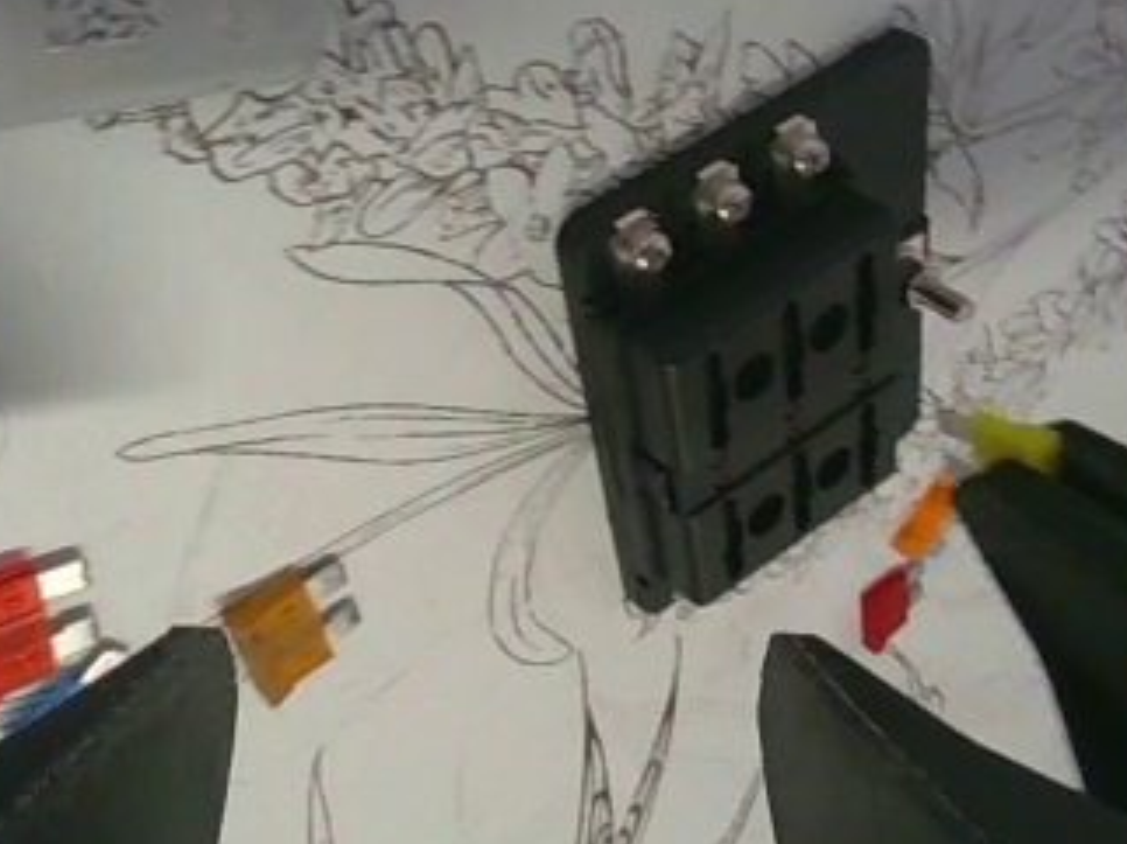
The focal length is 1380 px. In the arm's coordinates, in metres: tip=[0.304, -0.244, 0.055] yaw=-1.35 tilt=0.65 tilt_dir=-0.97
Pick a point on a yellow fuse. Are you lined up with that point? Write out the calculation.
Yellow fuse: at (285, 625)
Spot straight below the gripper: (244, 442)
Gap right in the picture ≈ 0.001 m
Gap up in the picture ≈ -0.032 m
Picture right, in the arm's axes = (cos(yaw), sin(yaw)) = (cos(-1.35), sin(-1.35)) = (0.219, -0.976)
Picture up, in the arm's axes = (-sin(yaw), cos(yaw)) = (0.976, 0.219)
Move = gap right · picture right + gap up · picture up = 0.001 · (0.219, -0.976) + (-0.032) · (0.976, 0.219) = (-0.031, -0.008) m
Target = tip + move = (0.304, -0.244) + (-0.031, -0.008) = (0.273, -0.252) m
Length of the move = √((-0.031)² + (-0.008)²) = 0.032 m
Lined up (within 0.02 m)? 0.032 ≥ 0.02, so no
